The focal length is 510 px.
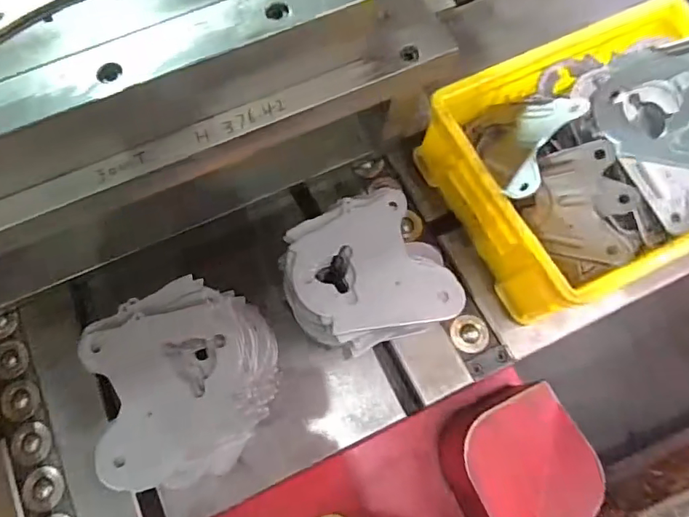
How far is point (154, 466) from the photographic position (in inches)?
16.86

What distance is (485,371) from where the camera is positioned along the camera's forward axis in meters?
0.617

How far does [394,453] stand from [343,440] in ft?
0.189

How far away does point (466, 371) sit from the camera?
609 mm

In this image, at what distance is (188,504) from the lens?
51.5 centimetres

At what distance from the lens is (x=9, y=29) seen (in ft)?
1.287

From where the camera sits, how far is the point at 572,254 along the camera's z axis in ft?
1.911

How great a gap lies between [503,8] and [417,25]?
0.343 meters

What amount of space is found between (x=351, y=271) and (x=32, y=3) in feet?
1.220

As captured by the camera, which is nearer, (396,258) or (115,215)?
(396,258)

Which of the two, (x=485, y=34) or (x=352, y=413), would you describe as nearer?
(x=352, y=413)

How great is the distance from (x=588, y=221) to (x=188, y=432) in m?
0.448

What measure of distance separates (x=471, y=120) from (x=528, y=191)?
0.152 meters

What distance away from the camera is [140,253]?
59.7 centimetres

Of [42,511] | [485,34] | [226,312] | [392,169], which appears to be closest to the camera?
[226,312]

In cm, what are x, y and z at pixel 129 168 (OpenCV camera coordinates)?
(-20.7, -8.6, 45.8)

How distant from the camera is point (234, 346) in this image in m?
0.455

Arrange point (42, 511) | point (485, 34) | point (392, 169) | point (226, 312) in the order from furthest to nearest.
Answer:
point (485, 34)
point (392, 169)
point (42, 511)
point (226, 312)

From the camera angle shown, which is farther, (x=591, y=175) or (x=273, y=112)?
(x=591, y=175)

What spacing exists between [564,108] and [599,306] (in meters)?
0.240

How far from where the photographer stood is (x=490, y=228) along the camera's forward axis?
0.553 metres

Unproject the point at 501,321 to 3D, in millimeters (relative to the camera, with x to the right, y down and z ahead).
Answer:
(180, 73, 632)

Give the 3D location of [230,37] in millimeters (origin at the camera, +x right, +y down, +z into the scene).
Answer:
(-97, -185, 408)
